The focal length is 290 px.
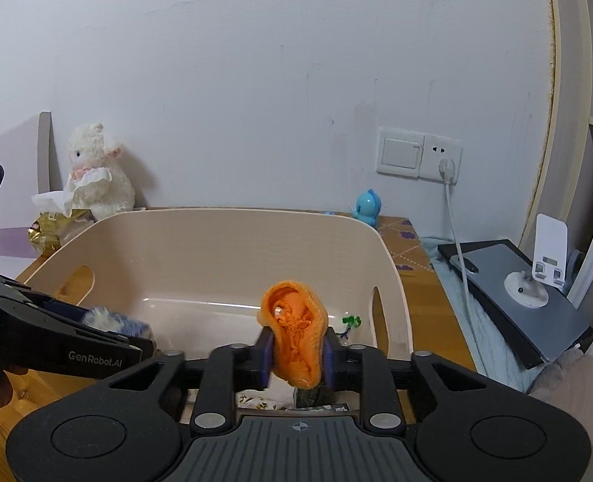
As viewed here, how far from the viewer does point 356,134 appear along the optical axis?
0.523 meters

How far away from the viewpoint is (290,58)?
0.464m

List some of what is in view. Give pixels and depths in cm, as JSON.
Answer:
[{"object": "rolled orange cloth", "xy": [296, 337], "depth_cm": 12.9}, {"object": "white phone stand", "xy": [538, 265], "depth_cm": 34.6}]

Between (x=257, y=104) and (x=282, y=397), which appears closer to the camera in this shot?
(x=282, y=397)

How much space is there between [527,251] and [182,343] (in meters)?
0.745

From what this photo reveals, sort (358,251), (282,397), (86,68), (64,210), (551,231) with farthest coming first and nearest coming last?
(86,68) > (64,210) > (551,231) > (358,251) > (282,397)

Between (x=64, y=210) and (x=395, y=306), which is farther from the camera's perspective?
(x=64, y=210)

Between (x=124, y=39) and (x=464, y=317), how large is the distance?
833 mm

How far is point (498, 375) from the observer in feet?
1.059

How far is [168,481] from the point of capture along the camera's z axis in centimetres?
3.5

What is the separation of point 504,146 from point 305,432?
0.662 meters

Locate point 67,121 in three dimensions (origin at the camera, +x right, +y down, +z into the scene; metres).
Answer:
(-0.559, -0.310, 0.524)

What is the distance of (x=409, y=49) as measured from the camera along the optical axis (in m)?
0.431

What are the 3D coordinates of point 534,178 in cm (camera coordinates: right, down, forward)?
(53.8, -15.6, 50.6)

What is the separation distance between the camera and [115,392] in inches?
2.28

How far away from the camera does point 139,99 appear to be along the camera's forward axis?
1.664 feet

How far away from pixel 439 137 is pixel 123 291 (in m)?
0.580

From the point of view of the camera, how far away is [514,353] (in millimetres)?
344
